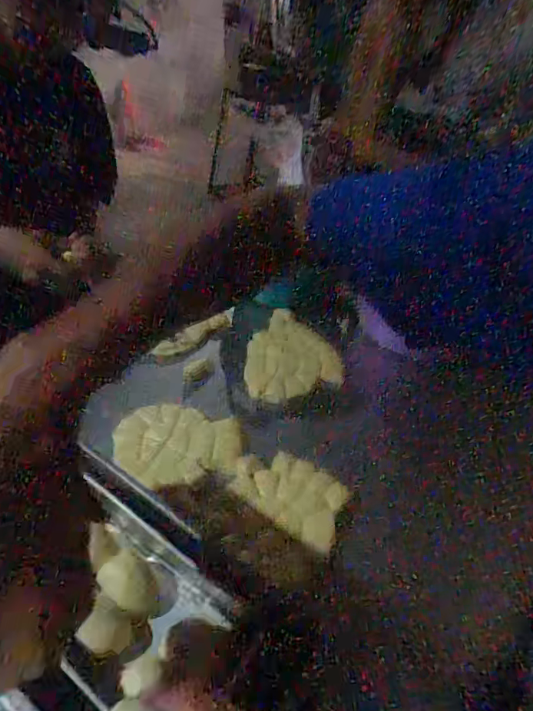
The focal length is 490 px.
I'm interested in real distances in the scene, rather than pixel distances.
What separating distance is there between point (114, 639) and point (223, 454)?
0.380 meters

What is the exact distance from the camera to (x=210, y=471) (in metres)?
0.683

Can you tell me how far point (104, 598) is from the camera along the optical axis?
0.351m

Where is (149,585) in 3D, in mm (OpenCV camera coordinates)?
(-86, 170, 359)

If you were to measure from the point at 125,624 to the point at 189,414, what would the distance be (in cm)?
43.3

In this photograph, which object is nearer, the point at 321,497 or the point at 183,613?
the point at 183,613

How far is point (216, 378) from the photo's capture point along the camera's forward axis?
0.811m

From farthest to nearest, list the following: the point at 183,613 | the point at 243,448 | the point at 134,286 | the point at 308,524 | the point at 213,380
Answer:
the point at 213,380
the point at 243,448
the point at 308,524
the point at 134,286
the point at 183,613

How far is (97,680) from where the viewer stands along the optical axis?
31.4cm

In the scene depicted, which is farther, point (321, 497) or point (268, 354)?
point (268, 354)

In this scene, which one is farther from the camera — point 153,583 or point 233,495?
point 233,495

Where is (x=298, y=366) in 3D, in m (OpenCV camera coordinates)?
(0.055, 0.019, 0.846)

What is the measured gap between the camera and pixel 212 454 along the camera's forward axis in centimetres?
70.5

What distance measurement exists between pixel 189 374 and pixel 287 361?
17.5cm

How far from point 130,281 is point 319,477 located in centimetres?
39.9

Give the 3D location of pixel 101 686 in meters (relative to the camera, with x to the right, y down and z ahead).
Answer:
(-0.105, 0.212, 0.312)

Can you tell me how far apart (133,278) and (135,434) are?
0.364 metres

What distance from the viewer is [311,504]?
64.8cm

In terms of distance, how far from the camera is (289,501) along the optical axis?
65.0 centimetres

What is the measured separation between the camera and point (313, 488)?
2.180 feet

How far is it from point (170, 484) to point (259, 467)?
0.410 ft

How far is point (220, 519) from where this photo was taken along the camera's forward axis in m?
0.624

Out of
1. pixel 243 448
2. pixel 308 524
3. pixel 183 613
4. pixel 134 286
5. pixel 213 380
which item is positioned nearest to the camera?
pixel 183 613
